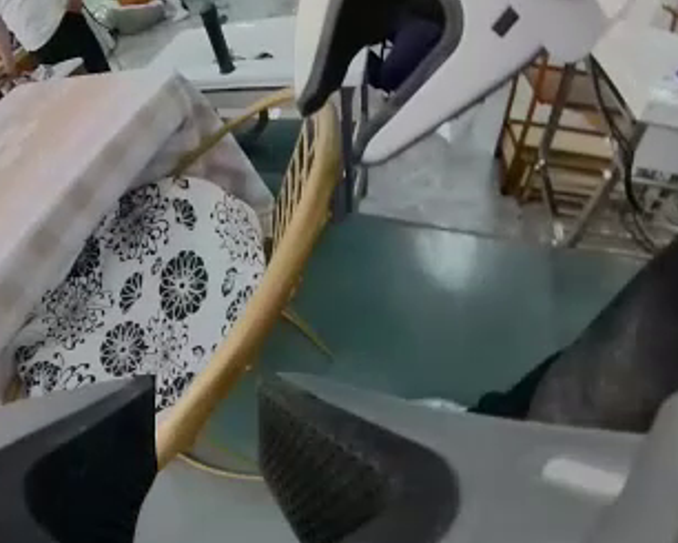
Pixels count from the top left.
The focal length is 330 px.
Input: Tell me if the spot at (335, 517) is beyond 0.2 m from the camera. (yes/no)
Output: No.
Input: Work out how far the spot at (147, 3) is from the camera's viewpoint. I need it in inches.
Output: 127.9 in.
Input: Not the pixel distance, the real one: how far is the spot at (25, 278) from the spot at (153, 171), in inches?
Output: 10.3 in.
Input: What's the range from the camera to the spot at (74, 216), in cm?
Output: 30.5 cm.
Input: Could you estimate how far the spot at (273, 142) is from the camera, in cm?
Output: 110.6 cm.
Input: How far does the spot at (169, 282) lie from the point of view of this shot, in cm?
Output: 44.2 cm.
